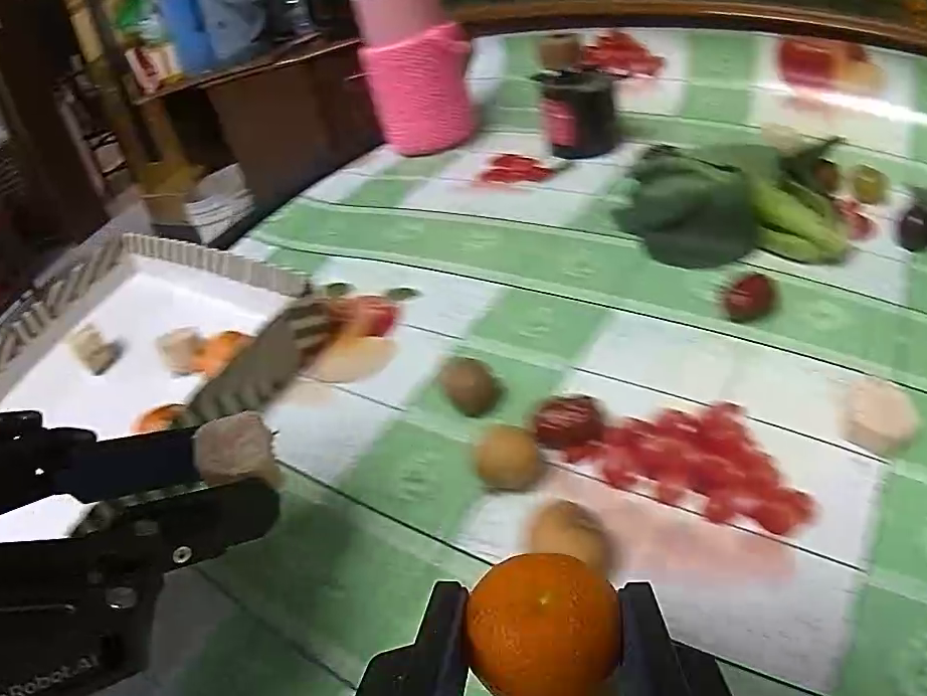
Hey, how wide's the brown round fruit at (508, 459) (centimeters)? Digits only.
2.3
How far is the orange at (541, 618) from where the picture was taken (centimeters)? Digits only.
10.3
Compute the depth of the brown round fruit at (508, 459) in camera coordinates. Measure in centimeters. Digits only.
21.2
